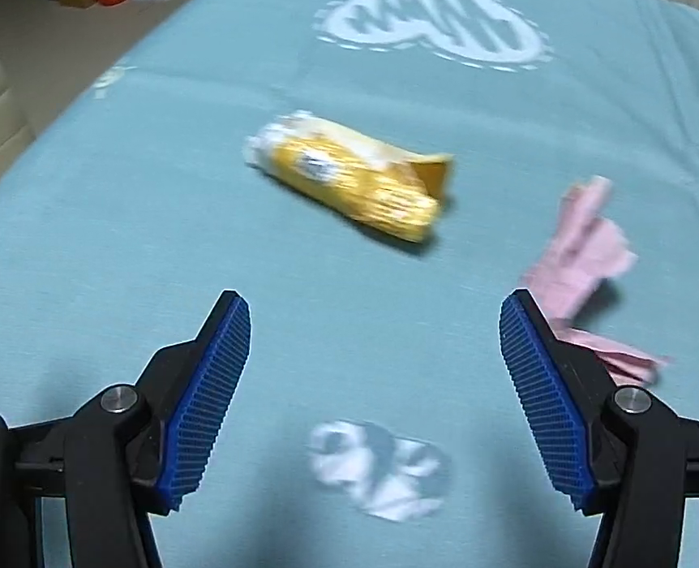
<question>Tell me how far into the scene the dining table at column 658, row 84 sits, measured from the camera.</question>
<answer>28.5 centimeters.</answer>
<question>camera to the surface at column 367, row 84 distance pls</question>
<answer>28.4 centimeters.</answer>
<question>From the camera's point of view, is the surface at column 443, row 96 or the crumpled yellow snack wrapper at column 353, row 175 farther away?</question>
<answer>The surface at column 443, row 96.</answer>
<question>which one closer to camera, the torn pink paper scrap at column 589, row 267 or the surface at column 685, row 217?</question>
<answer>The torn pink paper scrap at column 589, row 267.</answer>
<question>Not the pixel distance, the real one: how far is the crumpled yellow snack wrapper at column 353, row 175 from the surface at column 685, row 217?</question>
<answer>18.0 centimeters.</answer>
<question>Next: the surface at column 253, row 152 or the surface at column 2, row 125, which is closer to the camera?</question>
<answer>The surface at column 253, row 152.</answer>
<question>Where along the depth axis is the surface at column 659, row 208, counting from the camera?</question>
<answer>22.8 centimeters.</answer>
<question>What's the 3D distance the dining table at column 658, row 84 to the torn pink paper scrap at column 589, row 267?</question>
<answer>21.3 centimeters.</answer>
